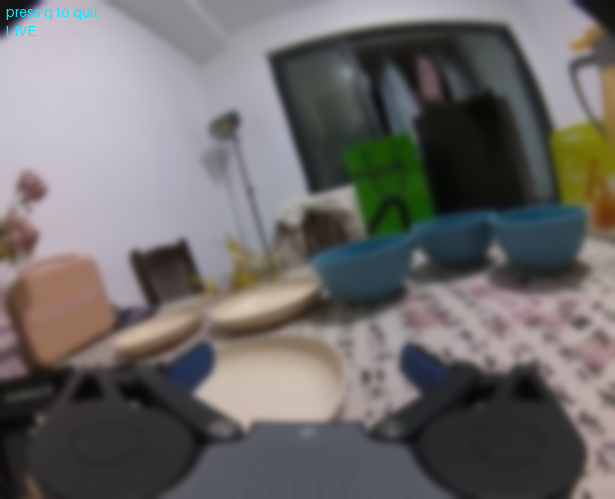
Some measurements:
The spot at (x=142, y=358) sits 0.4 m from the camera.
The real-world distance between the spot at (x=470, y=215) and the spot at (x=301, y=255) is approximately 1.0 m.
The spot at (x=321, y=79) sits 2.0 m from the camera.
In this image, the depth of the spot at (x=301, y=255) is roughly 1.4 m.
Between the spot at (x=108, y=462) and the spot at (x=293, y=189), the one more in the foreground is the spot at (x=108, y=462).
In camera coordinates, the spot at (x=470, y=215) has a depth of 0.5 m.
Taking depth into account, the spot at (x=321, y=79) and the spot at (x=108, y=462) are 2.5 m apart.
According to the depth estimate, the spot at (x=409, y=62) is 2.2 m from the camera.
